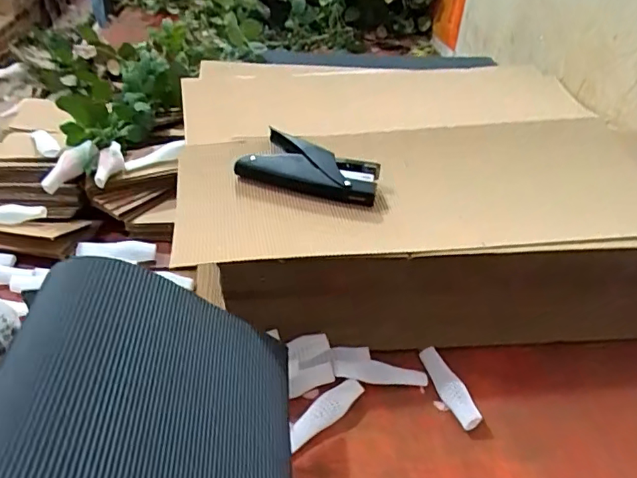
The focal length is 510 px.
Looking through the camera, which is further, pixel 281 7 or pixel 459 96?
pixel 281 7

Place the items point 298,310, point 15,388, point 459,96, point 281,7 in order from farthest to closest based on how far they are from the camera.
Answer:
point 281,7, point 459,96, point 298,310, point 15,388

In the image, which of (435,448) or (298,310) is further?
(298,310)

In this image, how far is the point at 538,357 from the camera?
59.0cm

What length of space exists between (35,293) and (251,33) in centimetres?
82.4

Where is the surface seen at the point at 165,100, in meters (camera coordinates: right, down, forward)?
(-0.264, -0.238, 0.883)

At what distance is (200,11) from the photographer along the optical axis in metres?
1.560

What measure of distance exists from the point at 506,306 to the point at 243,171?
12.78 inches

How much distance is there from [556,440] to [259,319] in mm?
326

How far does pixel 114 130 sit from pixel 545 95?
2.370 feet

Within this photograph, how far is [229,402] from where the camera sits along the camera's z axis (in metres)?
0.439

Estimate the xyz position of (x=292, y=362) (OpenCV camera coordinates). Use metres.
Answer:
(-0.027, 0.127, 0.528)

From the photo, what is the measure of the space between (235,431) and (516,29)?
0.990 m

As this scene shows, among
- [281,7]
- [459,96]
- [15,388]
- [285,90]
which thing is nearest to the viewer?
[15,388]

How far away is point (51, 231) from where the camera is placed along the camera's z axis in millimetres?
678

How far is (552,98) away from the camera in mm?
892

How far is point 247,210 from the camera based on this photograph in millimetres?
598

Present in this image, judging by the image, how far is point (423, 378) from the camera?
0.550 m

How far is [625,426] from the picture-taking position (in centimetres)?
53.1

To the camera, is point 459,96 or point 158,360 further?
point 459,96

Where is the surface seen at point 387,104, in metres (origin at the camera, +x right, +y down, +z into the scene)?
(0.134, -0.261, 0.998)

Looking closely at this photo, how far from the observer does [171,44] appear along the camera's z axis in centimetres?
105.9

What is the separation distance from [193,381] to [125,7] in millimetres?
1599
